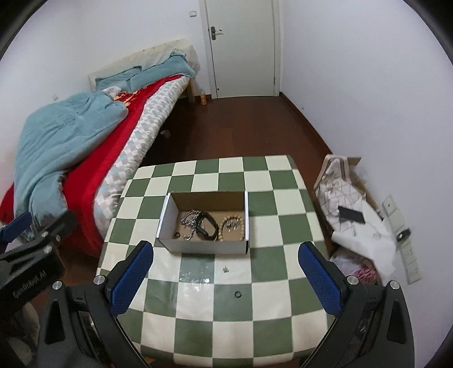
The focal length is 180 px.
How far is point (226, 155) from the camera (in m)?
1.250
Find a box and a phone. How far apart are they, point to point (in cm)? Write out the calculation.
Box: pixel (220, 205), depth ≈ 40.6 cm
Phone: pixel (346, 214), depth ≈ 62.2 cm
Offset across the image ≈ 54.3 cm
Depth offset = 62.2 − 40.6 = 21.6 cm
Distance = √(offset across the image² + depth offset²) = √(54.3² + 21.6²) = 58.4 cm
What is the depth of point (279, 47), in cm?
150.9
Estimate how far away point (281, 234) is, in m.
0.368
